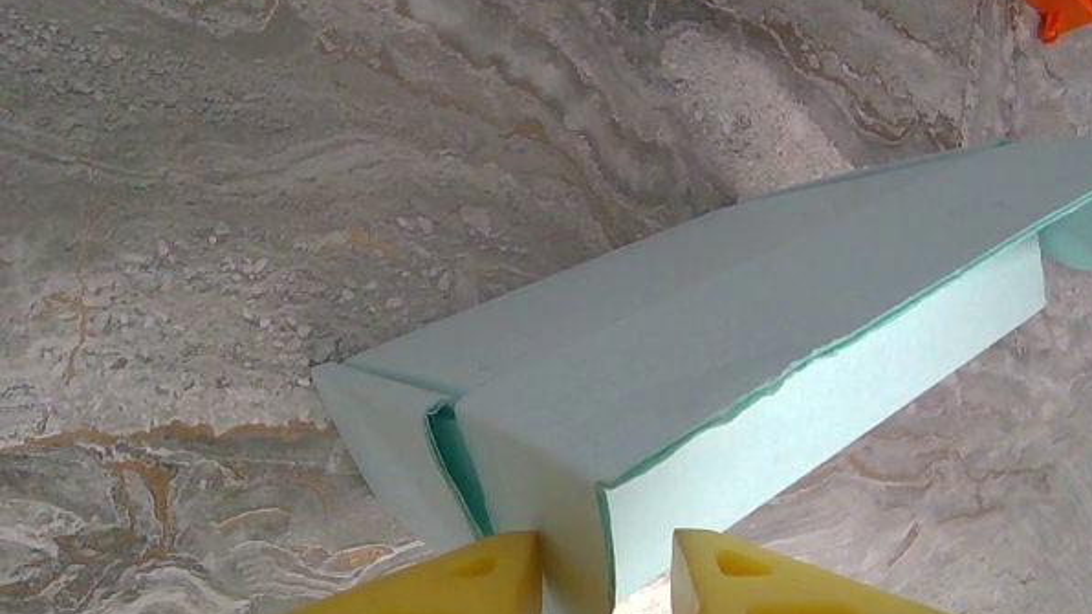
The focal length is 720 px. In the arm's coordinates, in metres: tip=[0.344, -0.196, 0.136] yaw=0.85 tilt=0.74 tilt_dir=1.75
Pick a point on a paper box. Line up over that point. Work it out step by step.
Paper box: pixel (733, 354)
Spot straight below the gripper: (605, 572)
Error right in the picture ≈ 0.018 m
Error up in the picture ≈ 0.028 m
Picture right, in the arm's axes = (cos(yaw), sin(yaw)) = (cos(0.85), sin(0.85)) = (0.660, 0.751)
Picture up, in the arm's axes = (-sin(yaw), cos(yaw)) = (-0.751, 0.660)
Move = error right * picture right + error up * picture up = 0.018 * (0.660, 0.751) + 0.028 * (-0.751, 0.660) = (-0.009, 0.032) m
Target = tip + move = (0.344, -0.196) + (-0.009, 0.032) = (0.335, -0.164) m
Length of the move = sqrt((-0.009)^2 + 0.032^2) = 0.033 m
Lined up before the move (within 0.02 m)? 0.033 >= 0.02, so no
